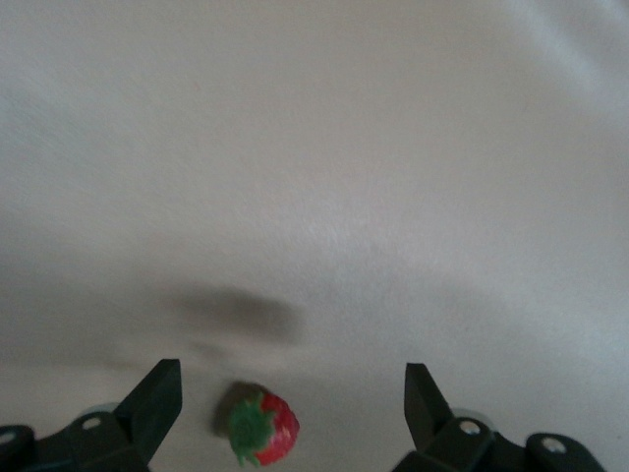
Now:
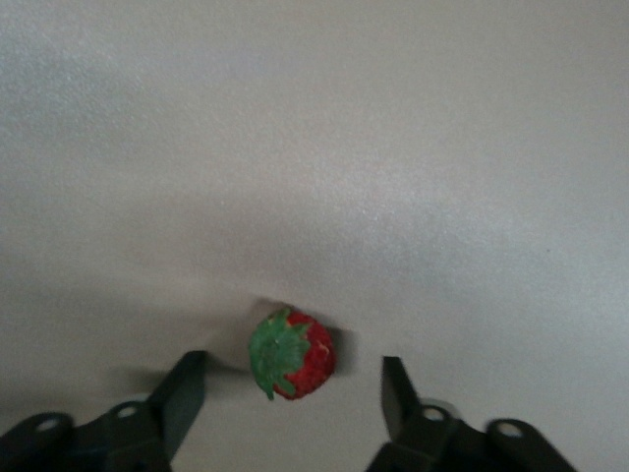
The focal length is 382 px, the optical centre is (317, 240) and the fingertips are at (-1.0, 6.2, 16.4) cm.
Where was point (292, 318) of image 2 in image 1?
[264, 404]
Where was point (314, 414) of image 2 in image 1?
out of view
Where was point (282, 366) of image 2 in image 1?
[252, 445]
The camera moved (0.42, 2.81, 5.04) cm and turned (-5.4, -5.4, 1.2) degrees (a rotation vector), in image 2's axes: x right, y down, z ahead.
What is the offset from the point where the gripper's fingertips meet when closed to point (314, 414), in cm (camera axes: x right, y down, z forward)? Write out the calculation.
Same point in image 1: out of view, so can't triangulate
Depth: about 16.3 cm
Right of the camera = (x - centre x) * depth / focal length = (314 - 317) * 16.3 / 382 = -0.1 cm
Down from the camera = (y - centre y) * depth / focal length = (414 - 240) * 16.3 / 382 = 7.4 cm
Offset = (right, down, depth) - fingertips = (-0.1, 7.4, 16.3) - (-1.0, 6.2, 16.4) = (0.9, 1.2, -0.1) cm
If I closed now, would that point be between the fingertips? maybe
